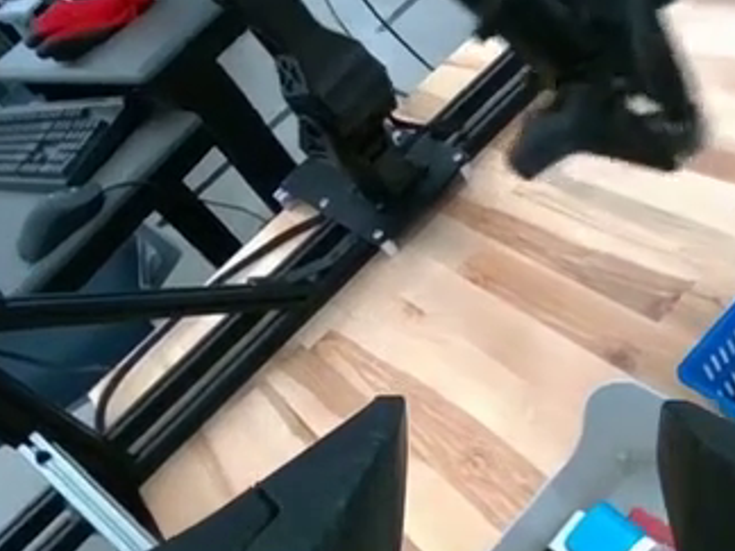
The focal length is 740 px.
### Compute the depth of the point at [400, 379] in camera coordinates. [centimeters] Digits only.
58.9

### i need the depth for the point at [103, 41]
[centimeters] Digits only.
119.0

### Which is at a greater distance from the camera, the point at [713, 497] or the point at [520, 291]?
point at [520, 291]

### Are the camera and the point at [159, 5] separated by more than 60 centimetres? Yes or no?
Yes

